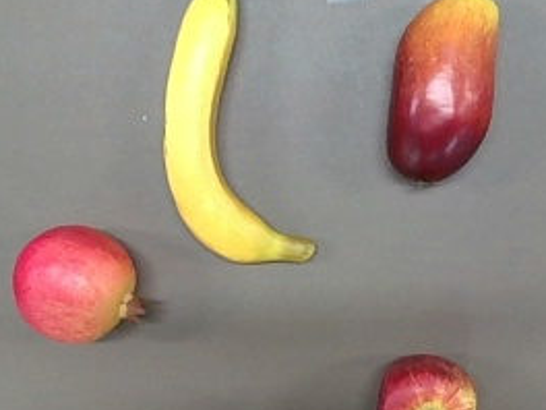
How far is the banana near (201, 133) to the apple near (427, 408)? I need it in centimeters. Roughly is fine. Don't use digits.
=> twenty-three centimetres
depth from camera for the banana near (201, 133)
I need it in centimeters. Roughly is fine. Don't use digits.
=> fifty-three centimetres
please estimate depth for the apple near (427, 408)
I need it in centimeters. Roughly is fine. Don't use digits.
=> fifty centimetres
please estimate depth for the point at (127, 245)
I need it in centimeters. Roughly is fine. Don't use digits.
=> fifty-seven centimetres
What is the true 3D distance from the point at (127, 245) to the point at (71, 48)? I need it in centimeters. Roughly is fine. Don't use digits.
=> fourteen centimetres
